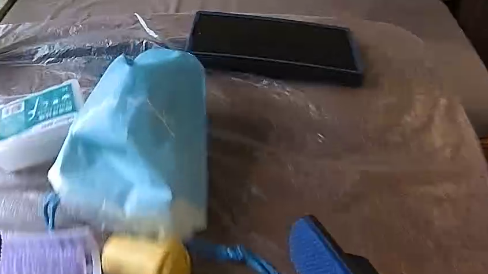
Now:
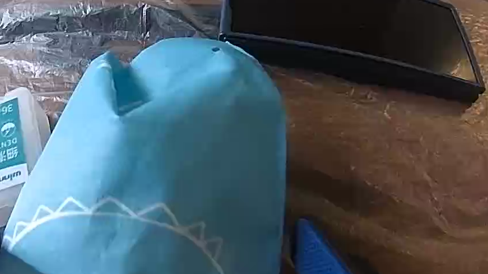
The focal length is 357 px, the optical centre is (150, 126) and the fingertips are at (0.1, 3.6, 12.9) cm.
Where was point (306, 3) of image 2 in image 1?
[239, 35]
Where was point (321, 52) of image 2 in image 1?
[248, 60]
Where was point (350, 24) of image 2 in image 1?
[268, 45]
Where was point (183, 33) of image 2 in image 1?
[162, 49]
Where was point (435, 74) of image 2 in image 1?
[330, 69]
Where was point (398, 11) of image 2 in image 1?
[307, 35]
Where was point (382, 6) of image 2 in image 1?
[296, 32]
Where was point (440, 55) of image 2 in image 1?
[336, 59]
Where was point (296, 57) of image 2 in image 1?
[233, 64]
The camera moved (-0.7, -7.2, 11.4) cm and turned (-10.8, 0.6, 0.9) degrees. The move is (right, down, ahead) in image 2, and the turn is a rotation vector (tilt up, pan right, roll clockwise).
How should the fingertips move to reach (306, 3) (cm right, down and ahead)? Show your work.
Match in image 1: (239, 35)
Lens distortion: too large to triangulate
Depth by eye: about 16.8 cm
Right of the camera: about 8.2 cm
Down from the camera: about -6.5 cm
Offset = (right, down, depth) - fingertips = (8.2, -6.5, 16.8) - (0.1, 3.6, 12.9) = (8.1, -10.1, 3.9) cm
Is that point where the fingertips would close? no
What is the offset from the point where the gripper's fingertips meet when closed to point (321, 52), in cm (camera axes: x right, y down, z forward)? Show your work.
Match in image 1: (248, 60)
Lens distortion: too large to triangulate
Depth by eye: about 15.4 cm
Right of the camera: about 8.2 cm
Down from the camera: about -3.5 cm
Offset = (right, down, depth) - fingertips = (8.2, -3.5, 15.4) - (0.1, 3.6, 12.9) = (8.1, -7.1, 2.5) cm
Is that point where the fingertips would close? no
